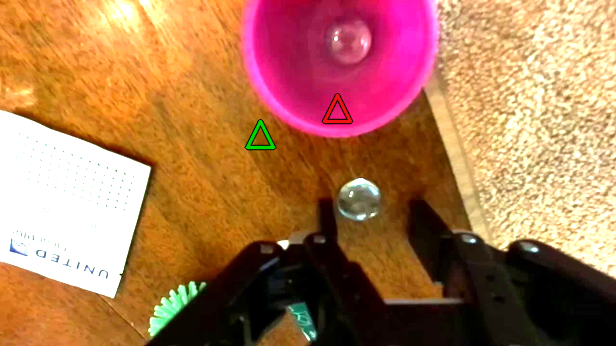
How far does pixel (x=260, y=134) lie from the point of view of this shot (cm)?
15.3 cm
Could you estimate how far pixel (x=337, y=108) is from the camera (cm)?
13.1 cm
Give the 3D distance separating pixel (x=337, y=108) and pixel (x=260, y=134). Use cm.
3.9 cm
